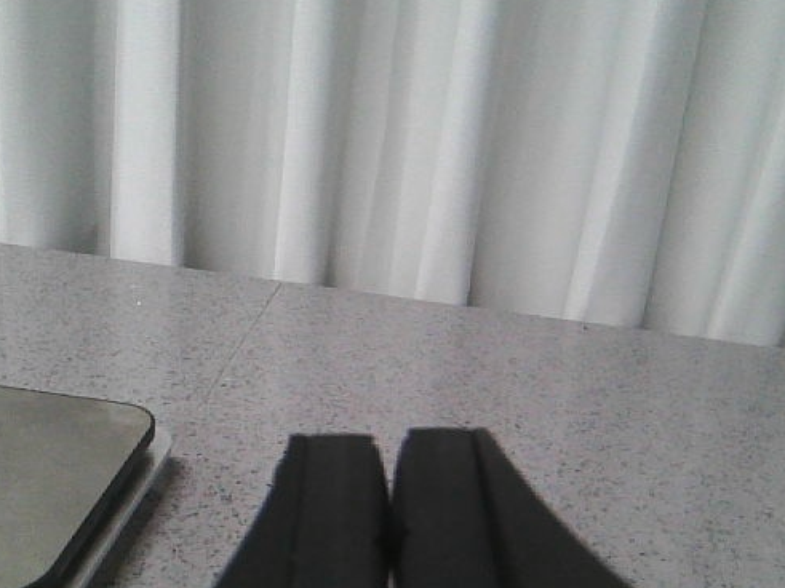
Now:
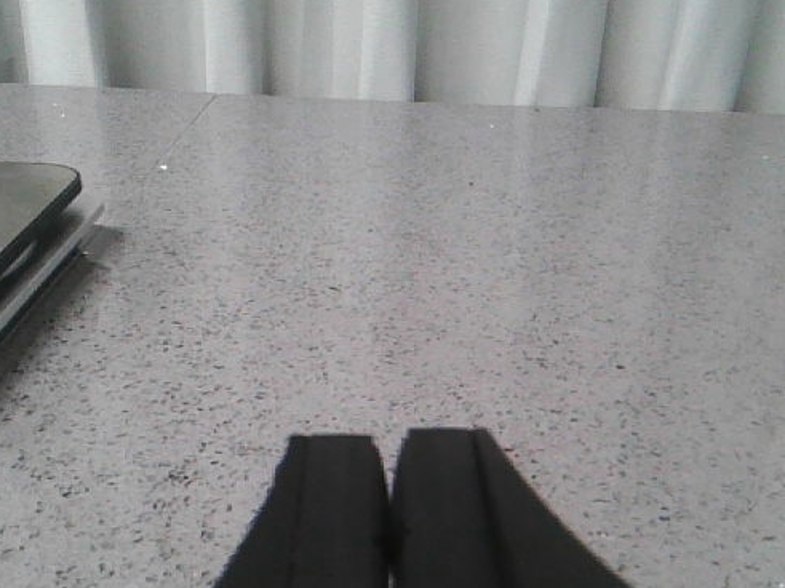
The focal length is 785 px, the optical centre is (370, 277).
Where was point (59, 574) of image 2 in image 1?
out of view
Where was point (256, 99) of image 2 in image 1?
[318, 292]
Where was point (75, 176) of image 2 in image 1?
[151, 422]
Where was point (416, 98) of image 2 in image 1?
[469, 302]
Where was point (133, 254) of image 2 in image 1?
[192, 497]
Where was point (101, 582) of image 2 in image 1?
out of view
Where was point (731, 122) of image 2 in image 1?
[779, 359]
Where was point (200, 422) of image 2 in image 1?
out of view
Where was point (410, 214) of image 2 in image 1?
hidden
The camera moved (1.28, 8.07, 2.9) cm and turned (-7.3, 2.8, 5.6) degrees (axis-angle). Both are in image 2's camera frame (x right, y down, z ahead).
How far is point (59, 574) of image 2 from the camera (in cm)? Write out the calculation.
Same point in image 1: out of view, so can't triangulate
Depth by eye ≈ 20.6 cm
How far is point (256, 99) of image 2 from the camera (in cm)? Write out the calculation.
Same point in image 1: (318, 292)
Lens distortion: small
With the camera's turn undone = (318, 292) rotated by (7.3, -2.8, -5.6) degrees = (276, 199)
Shift in y = 199 - 99 = 100 px
Pixels from centre = 199 - 277 = -78 px
Depth = (focal length * move down - pixels from centre * move ahead) / shift = (785 * 8.07 - (-78) * 2.9) / 100 = (6334.95 - (-226.2)) / 100 = 6561.15 / 100 = 65.6 cm
